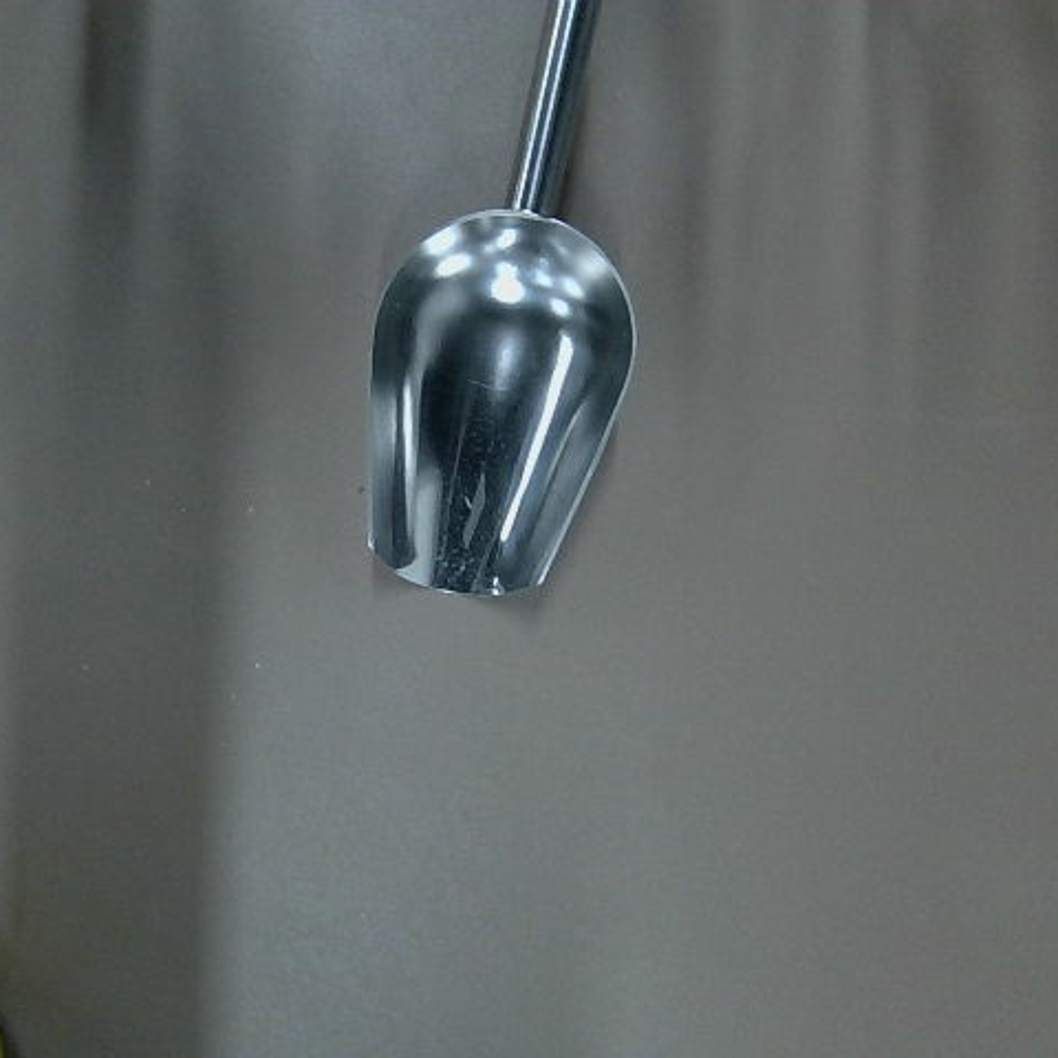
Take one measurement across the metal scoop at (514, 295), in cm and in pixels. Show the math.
Actual span ≈ 8.9 cm
Opposite edges: (389, 287), (629, 304)
Span in pixels = √((629 - 389)² + (304 - 287)²) = 241 px
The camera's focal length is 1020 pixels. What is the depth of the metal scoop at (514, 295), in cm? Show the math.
Distance from the camera = focal length · actual span / span in pixels = 1020 · 8.9 / 241 = 37.7 cm
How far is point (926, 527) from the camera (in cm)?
41.5
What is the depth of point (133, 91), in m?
0.41
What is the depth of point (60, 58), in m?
0.41
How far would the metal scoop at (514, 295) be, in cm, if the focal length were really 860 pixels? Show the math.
Distance from the camera = focal length · actual span / span in pixels = 860 · 8.9 / 241 = 31.8 cm
